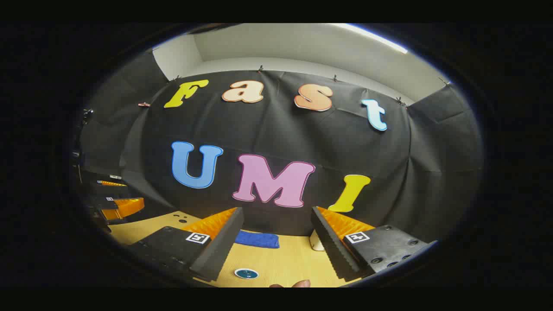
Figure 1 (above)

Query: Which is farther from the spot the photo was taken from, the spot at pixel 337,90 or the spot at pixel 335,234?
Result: the spot at pixel 337,90
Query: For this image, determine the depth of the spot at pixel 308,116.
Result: 60.4 cm
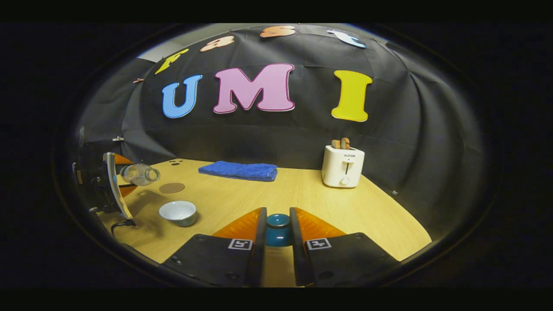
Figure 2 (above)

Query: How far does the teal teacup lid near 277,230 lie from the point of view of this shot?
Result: 11.3 cm
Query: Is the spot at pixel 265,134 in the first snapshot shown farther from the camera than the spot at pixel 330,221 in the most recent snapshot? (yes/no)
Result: yes
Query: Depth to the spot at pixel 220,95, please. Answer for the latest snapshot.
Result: 48.7 cm
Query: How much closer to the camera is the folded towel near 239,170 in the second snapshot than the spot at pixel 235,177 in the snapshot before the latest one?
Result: 9.3 cm
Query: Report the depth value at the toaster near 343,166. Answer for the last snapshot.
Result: 37.8 cm
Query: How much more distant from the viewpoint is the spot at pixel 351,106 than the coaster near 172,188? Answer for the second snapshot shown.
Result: 10.2 cm
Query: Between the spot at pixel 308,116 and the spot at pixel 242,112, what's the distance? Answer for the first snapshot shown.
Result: 33.5 cm
